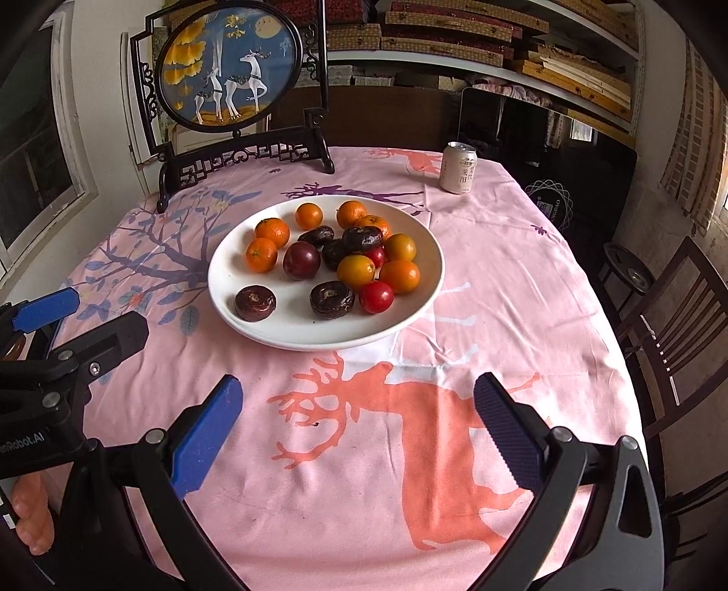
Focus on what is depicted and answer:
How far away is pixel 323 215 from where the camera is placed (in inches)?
14.78

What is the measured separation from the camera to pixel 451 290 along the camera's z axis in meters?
0.296

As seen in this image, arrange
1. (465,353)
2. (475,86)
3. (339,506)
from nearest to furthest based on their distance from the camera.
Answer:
(339,506) < (465,353) < (475,86)

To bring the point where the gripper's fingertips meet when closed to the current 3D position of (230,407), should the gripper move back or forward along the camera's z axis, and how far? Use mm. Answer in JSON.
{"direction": "back", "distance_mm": 31}

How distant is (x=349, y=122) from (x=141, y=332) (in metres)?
1.222

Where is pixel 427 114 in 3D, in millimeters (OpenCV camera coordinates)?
(283, -762, 969)

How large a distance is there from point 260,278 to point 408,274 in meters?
0.161

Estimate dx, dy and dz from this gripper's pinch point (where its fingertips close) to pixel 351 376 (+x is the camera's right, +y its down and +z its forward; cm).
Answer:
(-0.8, 3.0, 10.1)

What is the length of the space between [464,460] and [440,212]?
0.338 meters

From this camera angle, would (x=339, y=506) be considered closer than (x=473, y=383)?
Yes

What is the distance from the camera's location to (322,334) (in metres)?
0.250

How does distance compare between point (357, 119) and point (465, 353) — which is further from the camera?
point (357, 119)

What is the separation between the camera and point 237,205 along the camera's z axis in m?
0.429

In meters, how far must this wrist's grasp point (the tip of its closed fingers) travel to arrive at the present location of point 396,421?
0.096

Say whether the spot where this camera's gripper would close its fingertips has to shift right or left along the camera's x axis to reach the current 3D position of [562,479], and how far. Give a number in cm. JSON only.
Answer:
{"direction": "right", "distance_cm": 5.0}

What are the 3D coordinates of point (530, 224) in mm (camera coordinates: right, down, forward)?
(279, -118, 388)

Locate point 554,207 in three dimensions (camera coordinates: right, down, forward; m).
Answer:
(0.899, -0.412, 1.023)

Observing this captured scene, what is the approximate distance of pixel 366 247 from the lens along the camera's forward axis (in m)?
0.271

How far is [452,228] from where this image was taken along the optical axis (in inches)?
14.85

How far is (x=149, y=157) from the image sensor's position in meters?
1.052

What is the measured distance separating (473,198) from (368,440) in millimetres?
439

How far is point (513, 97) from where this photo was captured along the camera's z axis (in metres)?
0.841

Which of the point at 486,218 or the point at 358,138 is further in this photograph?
the point at 358,138

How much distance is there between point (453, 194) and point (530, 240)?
175mm

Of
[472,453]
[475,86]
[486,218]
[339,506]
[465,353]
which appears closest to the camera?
[339,506]

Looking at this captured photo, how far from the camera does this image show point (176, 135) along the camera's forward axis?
108.8 cm

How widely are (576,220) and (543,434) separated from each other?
4.712 feet
